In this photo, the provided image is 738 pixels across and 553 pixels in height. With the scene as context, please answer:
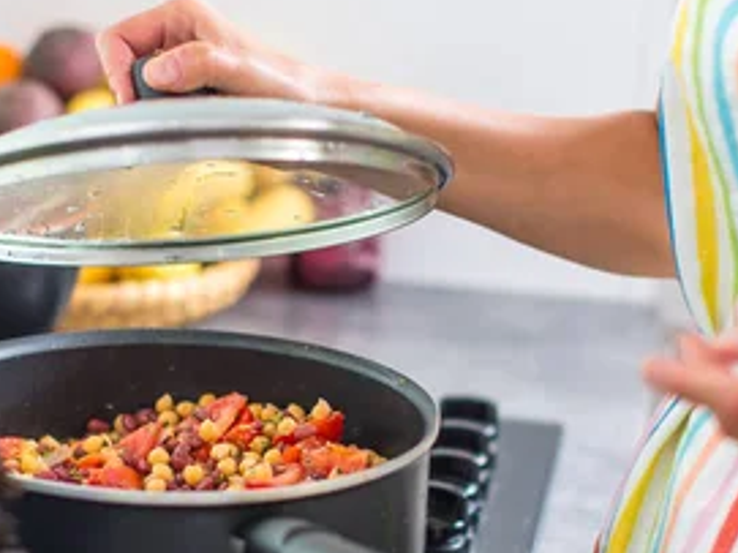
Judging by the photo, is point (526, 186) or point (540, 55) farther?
point (540, 55)

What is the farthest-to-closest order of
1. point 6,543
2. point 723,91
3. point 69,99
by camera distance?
point 69,99, point 723,91, point 6,543

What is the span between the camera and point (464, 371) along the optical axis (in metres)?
1.60

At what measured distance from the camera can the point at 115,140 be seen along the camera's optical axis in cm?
83

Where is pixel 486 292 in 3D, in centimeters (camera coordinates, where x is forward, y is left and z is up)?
(186, -12, -2)

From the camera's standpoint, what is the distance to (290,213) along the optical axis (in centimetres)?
96

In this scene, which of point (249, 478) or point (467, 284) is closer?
point (249, 478)

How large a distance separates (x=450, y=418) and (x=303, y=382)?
261mm

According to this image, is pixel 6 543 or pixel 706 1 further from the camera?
pixel 706 1

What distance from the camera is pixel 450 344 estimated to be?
168 cm

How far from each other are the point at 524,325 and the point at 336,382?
0.71m

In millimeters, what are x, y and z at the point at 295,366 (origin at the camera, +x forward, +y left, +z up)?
(1092, 46, -56)

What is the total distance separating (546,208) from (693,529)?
0.96 ft

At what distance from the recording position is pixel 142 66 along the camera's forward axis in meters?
1.05

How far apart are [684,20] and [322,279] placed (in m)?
0.88

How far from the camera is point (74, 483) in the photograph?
895 mm

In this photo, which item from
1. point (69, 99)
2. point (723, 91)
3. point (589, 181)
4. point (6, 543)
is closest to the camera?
point (6, 543)

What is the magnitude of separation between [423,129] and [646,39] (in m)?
0.65

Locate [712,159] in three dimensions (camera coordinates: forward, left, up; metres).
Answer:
(0.96, -0.18, 0.06)

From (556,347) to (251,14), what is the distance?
0.46 metres

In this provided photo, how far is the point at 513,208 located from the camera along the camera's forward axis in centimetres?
116

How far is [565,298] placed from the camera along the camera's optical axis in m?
1.85

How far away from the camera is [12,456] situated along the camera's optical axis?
98 cm
